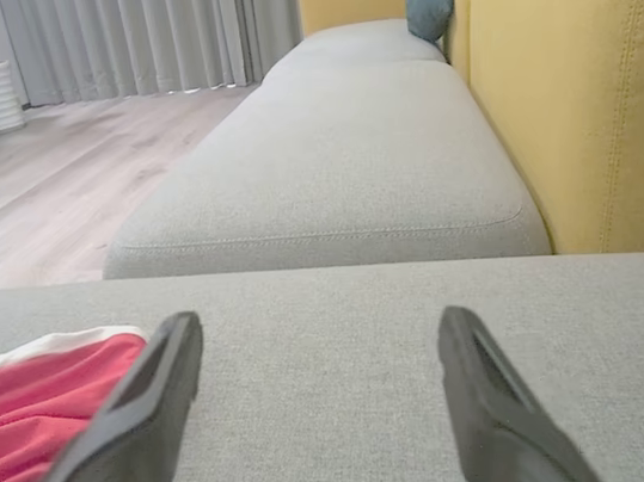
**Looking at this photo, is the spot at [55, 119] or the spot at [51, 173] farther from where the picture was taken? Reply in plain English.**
Seen from the camera, of the spot at [55, 119] and the spot at [51, 173] the further one is the spot at [55, 119].

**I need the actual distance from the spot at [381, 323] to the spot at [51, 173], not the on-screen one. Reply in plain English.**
As the crow flies, the spot at [381, 323] to the spot at [51, 173] is 2.34 m.

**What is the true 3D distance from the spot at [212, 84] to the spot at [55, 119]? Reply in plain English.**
The direct distance between the spot at [212, 84] and the spot at [55, 119] works out to 0.99 m.

